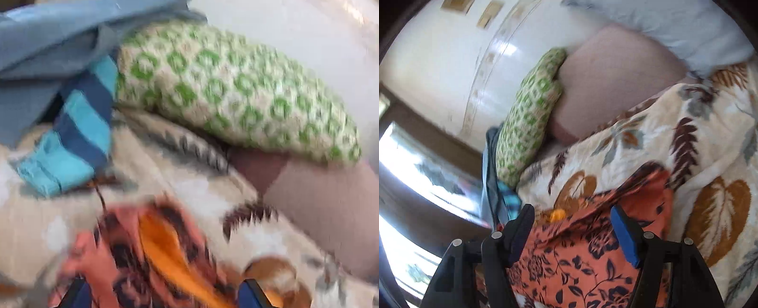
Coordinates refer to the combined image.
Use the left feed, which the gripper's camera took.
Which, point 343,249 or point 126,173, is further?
point 343,249

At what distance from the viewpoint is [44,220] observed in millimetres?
223

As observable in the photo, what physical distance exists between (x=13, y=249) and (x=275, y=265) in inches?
14.23

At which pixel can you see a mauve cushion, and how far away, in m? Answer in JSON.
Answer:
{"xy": [335, 207], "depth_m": 0.530}

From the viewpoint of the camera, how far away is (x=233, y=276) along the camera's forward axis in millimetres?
281

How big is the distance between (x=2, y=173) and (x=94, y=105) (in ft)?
0.517

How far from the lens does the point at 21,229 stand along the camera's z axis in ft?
0.663

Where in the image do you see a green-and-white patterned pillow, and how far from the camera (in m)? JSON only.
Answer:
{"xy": [232, 92], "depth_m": 0.427}

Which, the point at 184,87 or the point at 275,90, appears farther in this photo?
the point at 275,90

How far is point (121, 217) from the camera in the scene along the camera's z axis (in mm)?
234

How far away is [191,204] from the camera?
37.0 centimetres

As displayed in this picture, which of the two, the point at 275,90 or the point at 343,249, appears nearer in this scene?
the point at 275,90

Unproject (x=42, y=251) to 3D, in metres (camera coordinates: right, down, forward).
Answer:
(-0.132, 0.083, 0.196)

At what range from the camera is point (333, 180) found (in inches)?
20.79

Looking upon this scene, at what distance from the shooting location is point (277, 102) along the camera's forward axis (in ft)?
1.439

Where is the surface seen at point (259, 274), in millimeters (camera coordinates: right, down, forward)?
(103, 165, 334)

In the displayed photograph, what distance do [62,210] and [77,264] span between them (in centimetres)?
8.0

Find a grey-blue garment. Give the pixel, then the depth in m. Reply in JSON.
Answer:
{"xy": [28, 50], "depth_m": 0.271}

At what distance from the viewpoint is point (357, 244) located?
0.532m

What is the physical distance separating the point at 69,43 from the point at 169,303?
334 mm
